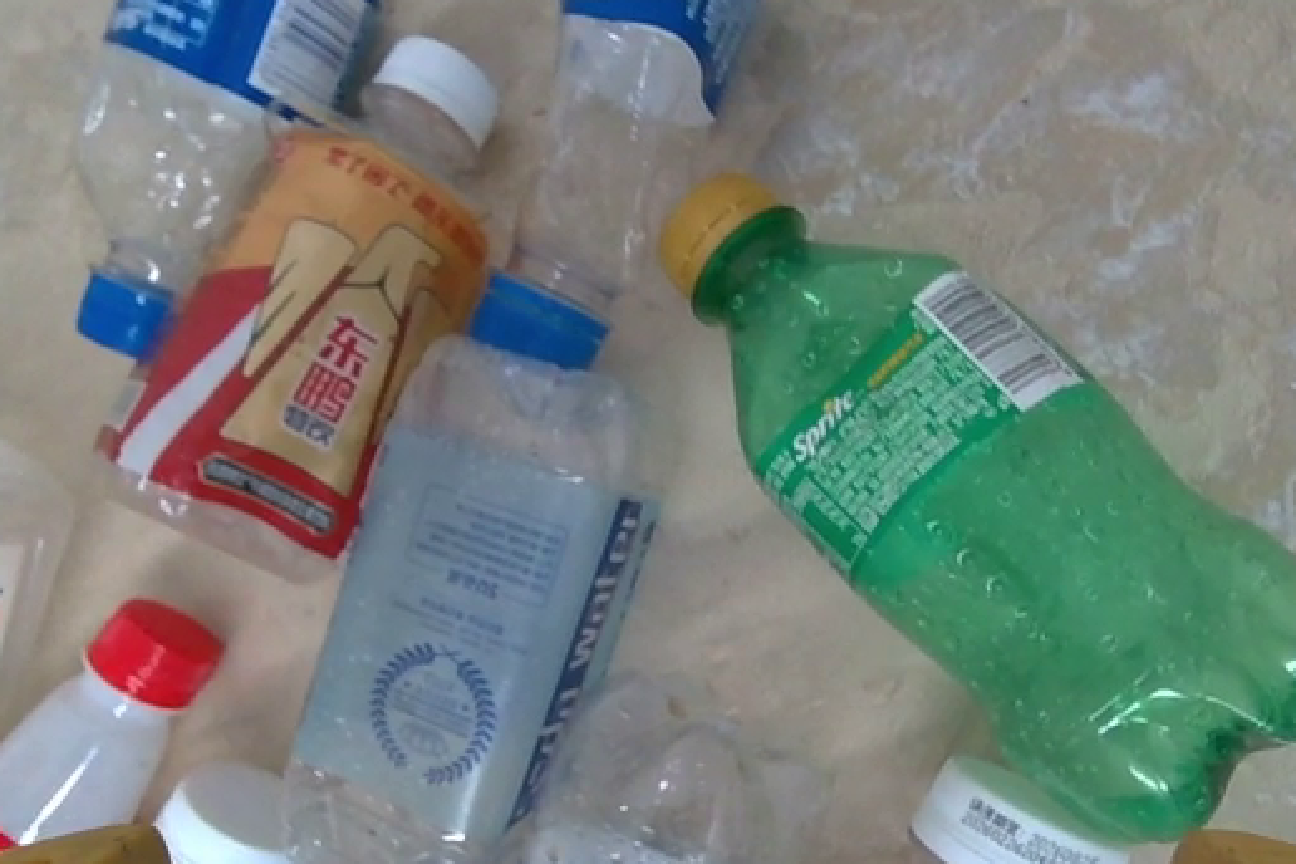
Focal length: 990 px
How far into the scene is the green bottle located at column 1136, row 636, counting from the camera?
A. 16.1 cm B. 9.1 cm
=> A. 16.1 cm
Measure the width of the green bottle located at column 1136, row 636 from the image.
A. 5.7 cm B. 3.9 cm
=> A. 5.7 cm
